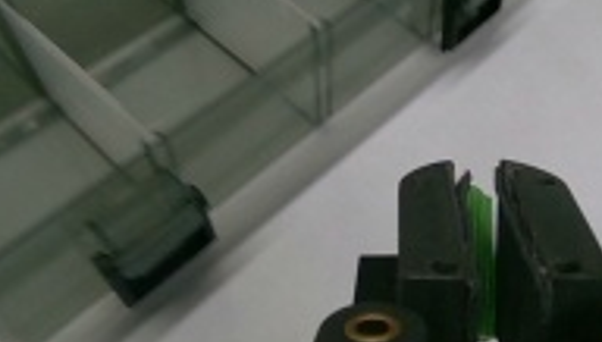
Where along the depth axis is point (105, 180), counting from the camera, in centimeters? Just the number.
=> 14.4
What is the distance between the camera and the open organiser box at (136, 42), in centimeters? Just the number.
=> 22.0
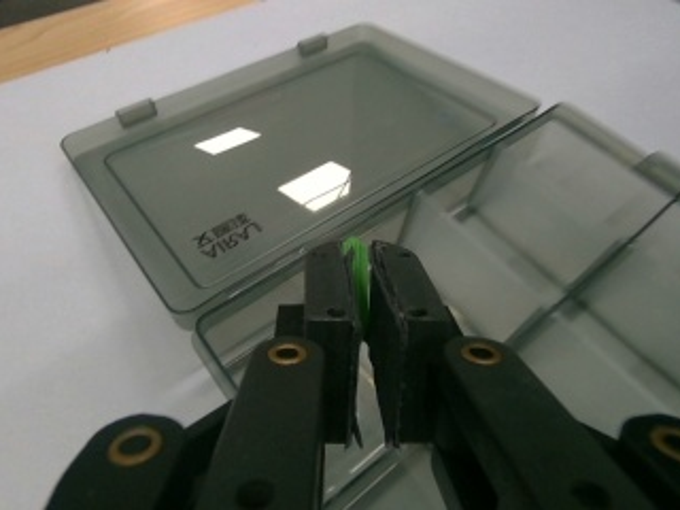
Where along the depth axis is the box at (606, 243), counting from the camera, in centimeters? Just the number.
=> 18.4
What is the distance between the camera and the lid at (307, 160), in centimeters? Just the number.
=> 23.3
